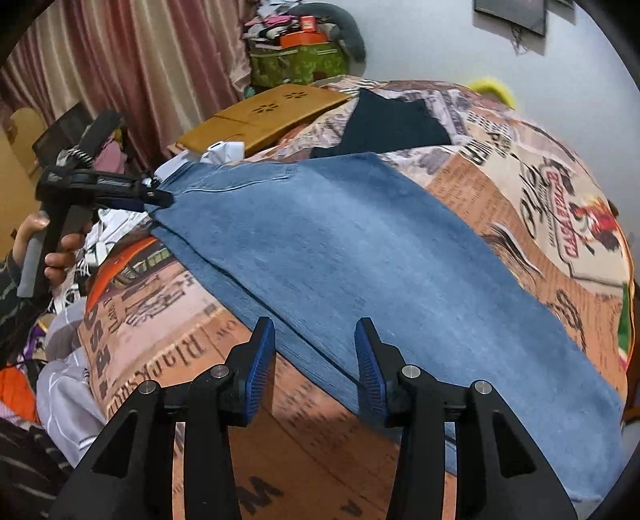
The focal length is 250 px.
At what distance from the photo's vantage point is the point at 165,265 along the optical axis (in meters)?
0.17

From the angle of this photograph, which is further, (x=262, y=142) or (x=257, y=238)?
(x=262, y=142)

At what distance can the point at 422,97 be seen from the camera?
1.743 feet

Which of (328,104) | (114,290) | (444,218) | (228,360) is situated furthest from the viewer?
(328,104)

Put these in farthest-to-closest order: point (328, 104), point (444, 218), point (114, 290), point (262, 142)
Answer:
point (328, 104) > point (262, 142) > point (444, 218) > point (114, 290)

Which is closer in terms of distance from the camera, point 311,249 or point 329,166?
point 311,249

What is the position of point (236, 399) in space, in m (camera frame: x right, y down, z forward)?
(-0.024, 0.042, 0.067)

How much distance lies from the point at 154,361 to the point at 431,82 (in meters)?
0.90

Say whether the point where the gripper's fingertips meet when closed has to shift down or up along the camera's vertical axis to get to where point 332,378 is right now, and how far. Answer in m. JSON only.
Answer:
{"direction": "down", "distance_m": 0.021}

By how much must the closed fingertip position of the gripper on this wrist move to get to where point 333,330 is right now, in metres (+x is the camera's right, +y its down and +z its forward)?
(0.010, 0.000, 0.007)

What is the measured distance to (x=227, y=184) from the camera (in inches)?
9.40

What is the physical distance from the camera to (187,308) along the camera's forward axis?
145 millimetres

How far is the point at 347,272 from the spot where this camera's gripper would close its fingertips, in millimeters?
53

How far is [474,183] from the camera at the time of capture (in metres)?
0.28

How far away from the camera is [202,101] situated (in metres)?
1.24

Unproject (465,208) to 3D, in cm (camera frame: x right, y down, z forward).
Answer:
(19.8, -7.4, 27.3)

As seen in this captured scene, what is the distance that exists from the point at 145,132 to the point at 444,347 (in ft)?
5.66

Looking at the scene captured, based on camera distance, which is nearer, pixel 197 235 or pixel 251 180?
pixel 197 235

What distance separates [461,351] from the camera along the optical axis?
0.14 meters

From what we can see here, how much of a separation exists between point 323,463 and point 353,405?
0.04m

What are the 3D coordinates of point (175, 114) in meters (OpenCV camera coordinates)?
(-0.866, -0.948, 1.162)

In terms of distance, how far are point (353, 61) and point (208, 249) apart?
1797mm

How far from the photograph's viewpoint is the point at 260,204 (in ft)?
0.68

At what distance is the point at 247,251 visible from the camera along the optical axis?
0.569 feet

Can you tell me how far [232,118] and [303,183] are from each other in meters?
0.62

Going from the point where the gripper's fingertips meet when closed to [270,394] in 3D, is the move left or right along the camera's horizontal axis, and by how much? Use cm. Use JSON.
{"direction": "left", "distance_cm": 2.3}

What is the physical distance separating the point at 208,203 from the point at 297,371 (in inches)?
7.08
